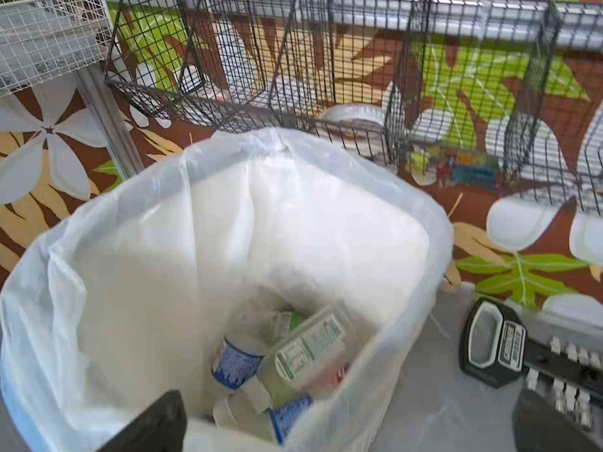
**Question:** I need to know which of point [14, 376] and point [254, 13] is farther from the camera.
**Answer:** Point [254, 13] is more distant.

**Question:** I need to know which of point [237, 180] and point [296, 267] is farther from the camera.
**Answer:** Point [296, 267] is more distant.

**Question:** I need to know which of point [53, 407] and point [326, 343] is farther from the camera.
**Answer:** Point [326, 343] is more distant.

